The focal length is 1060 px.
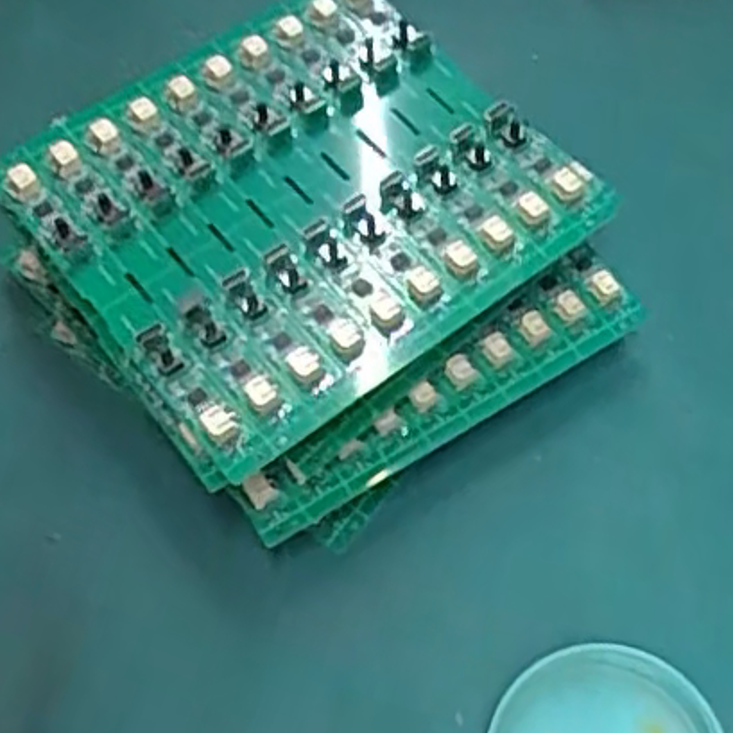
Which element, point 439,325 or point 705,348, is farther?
point 705,348

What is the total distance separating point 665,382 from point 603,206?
0.067 metres

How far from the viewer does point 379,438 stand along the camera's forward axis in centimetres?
31.7

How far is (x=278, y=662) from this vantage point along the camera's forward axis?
305 mm

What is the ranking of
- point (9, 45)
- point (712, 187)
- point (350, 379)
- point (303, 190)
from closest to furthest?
point (350, 379)
point (303, 190)
point (712, 187)
point (9, 45)

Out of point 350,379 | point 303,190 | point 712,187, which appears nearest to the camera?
point 350,379

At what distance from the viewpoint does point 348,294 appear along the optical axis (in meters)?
0.307

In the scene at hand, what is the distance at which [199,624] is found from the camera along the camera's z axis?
31.1 centimetres

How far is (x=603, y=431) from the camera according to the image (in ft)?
1.105

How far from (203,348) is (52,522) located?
0.076 m

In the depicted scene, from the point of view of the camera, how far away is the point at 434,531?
32.5 centimetres

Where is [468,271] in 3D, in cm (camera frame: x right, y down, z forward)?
(3.0, -2.8, 30.8)

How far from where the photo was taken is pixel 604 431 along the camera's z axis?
33.7cm

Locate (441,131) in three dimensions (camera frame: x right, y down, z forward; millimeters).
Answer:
(24, -74, 334)

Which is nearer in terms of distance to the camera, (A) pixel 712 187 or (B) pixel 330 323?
(B) pixel 330 323

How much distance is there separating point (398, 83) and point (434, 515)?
0.140m

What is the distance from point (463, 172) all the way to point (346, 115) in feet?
0.150

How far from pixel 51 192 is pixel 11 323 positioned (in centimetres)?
6.2

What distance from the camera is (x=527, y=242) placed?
0.314 meters

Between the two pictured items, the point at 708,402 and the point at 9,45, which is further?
the point at 9,45

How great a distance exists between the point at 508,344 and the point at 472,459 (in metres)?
0.038

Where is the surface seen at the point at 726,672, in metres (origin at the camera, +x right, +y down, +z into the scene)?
(0.105, 0.089, 0.298)

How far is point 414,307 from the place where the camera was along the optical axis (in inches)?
11.97
